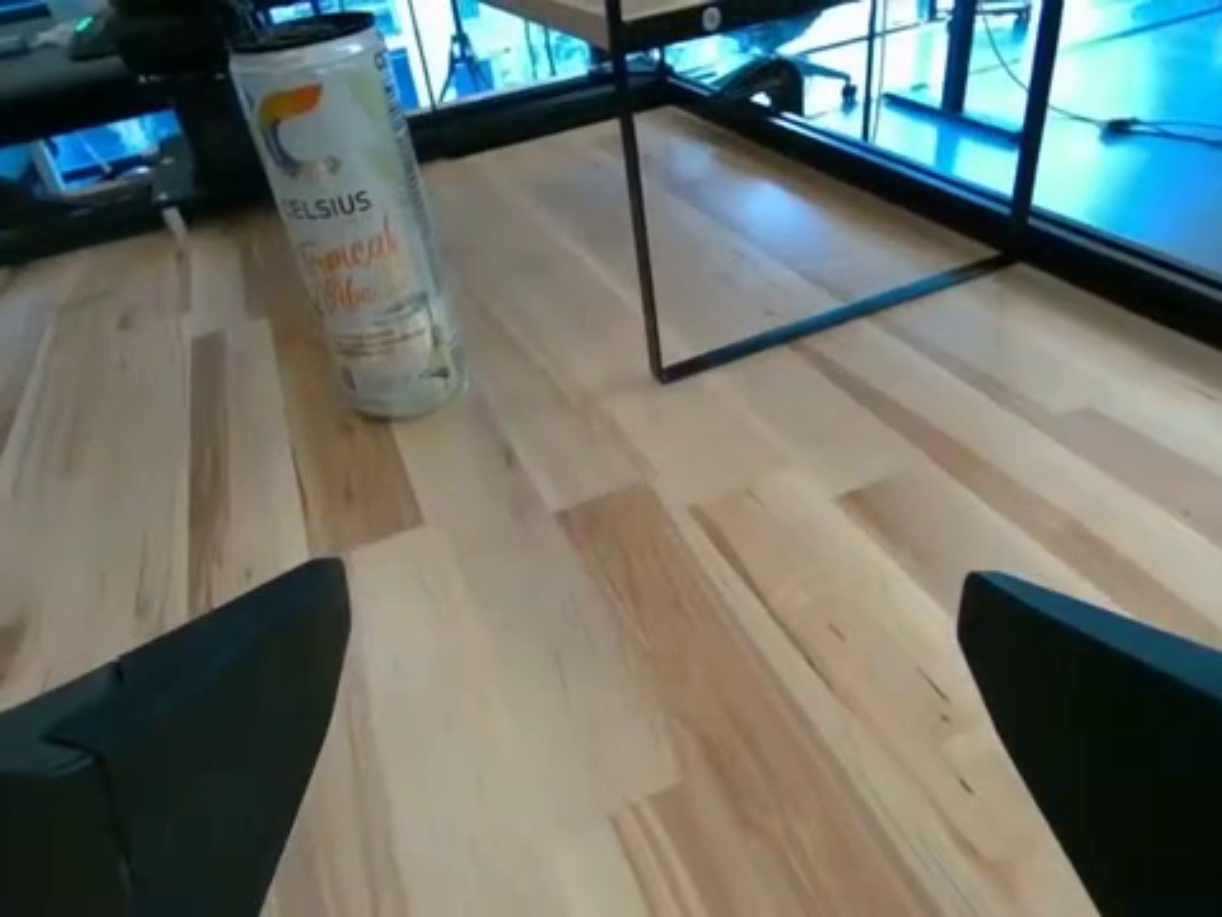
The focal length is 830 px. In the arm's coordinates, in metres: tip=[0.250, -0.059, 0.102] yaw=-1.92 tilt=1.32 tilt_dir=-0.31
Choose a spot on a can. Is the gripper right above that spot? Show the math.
Can: at (311, 75)
Spot straight below the gripper: below the image
Gap right in the image ≈ -0.103 m
Gap up in the image ≈ 0.227 m
Image right, in the arm's axes = (cos(yaw), sin(yaw)) = (cos(-1.92), sin(-1.92)) = (-0.342, -0.940)
Image up, in the arm's axes = (-sin(yaw), cos(yaw)) = (0.940, -0.342)
Move = gap right × image right + gap up × image up = -0.103 × (-0.342, -0.940) + 0.227 × (0.940, -0.342) = (0.249, 0.019) m
Goal = tip + move = (0.250, -0.059) + (0.249, 0.019) = (0.499, -0.040) m
Distance to move = √(0.249² + 0.019²) = 0.250 m
Lined up (within 0.02 m)? 0.250 ≥ 0.02, so no
